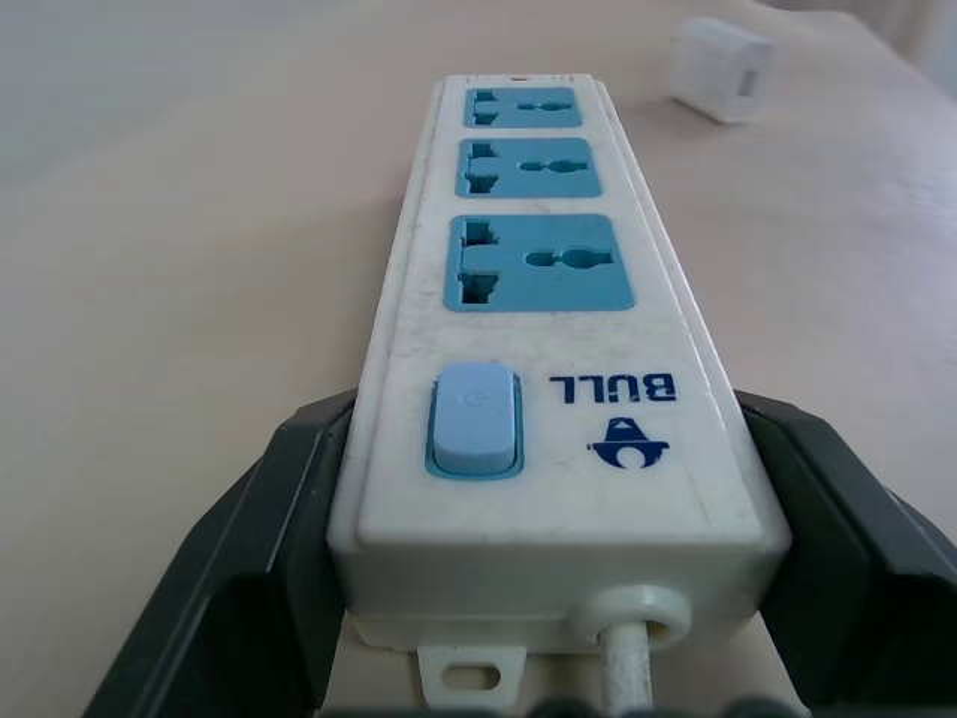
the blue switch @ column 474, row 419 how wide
12 mm
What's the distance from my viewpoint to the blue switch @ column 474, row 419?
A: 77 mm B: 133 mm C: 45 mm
A
